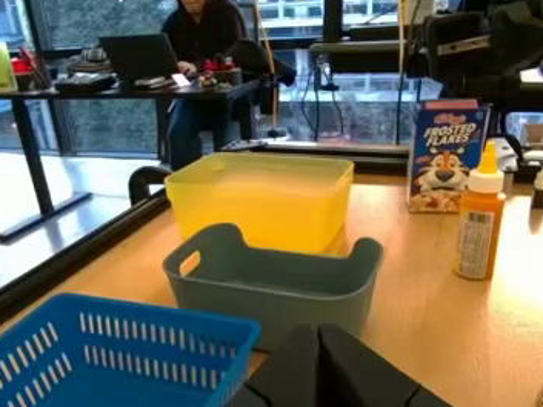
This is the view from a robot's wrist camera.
Query: The blue tray at (109,370) would end up on which side, left or right, if the picture were turned through 360°?
Result: Left
Query: Because of the blue tray at (109,370), which side of the frame is the risky lane, right or left?
Result: Left
